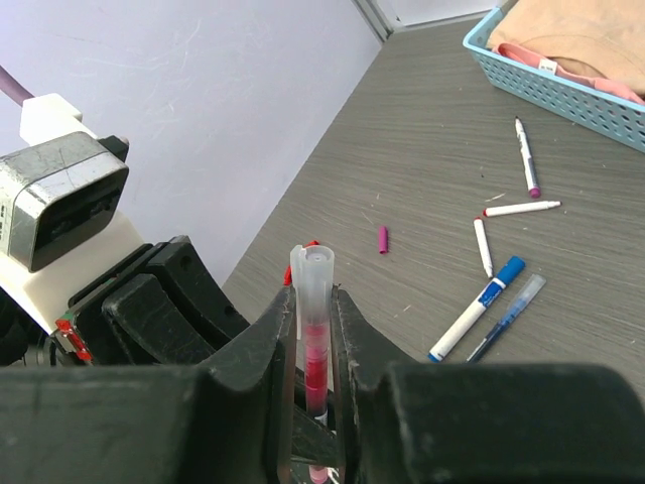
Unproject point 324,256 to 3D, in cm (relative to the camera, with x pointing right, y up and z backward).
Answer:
(0.2, -0.3, -13.5)

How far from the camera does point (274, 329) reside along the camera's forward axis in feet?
0.330

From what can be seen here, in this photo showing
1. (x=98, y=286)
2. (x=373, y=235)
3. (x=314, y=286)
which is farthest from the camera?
(x=373, y=235)

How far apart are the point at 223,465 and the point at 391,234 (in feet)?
1.746

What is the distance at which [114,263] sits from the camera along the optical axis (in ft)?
0.592

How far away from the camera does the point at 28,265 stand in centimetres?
14.5

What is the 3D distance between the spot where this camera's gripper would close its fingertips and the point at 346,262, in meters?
0.451

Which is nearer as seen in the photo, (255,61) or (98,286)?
(98,286)

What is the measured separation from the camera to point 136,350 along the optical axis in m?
0.158

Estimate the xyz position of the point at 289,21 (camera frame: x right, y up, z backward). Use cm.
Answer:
(-5.4, 44.2, -77.2)

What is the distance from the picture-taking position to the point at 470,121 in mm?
573

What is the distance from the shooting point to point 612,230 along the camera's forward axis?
382mm

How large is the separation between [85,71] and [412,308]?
0.610 meters

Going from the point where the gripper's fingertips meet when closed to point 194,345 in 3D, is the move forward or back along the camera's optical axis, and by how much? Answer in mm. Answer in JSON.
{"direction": "forward", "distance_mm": 21}

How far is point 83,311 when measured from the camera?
5.91 inches

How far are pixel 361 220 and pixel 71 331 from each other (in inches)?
19.88

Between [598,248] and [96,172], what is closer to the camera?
[96,172]

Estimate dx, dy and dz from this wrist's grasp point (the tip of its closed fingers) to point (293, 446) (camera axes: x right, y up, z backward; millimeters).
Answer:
(-8, -70, -24)

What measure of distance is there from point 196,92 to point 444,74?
439 millimetres

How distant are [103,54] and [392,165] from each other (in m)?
0.493

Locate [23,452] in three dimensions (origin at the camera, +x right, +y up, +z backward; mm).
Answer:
(-23, -16, -30)

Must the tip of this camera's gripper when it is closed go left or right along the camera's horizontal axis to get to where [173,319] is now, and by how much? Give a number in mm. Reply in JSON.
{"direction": "left", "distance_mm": 59}

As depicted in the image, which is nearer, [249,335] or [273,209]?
[249,335]

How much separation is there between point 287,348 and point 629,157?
0.466 m

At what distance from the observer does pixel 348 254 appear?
1.978 ft

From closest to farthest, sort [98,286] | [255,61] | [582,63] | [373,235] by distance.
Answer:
[98,286] → [582,63] → [373,235] → [255,61]

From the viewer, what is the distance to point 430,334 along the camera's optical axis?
0.453 metres
